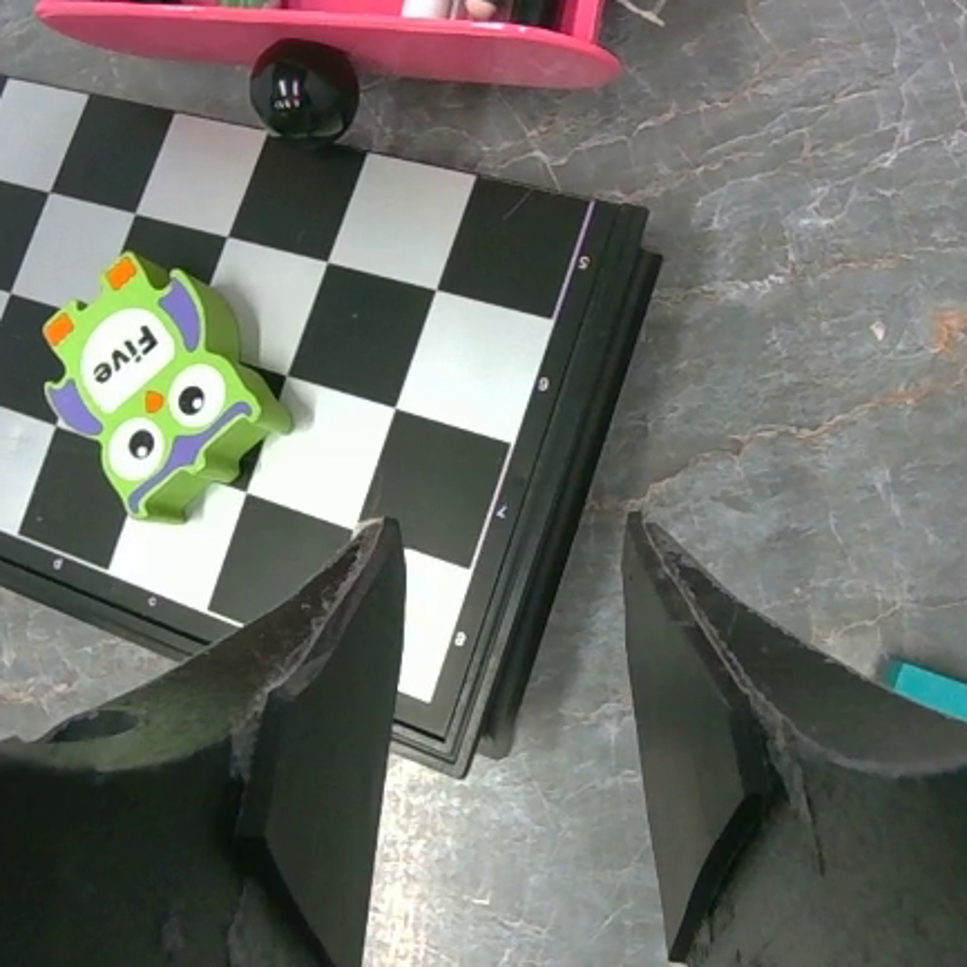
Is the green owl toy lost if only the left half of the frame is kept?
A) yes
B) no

B

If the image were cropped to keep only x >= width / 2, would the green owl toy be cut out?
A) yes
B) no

A

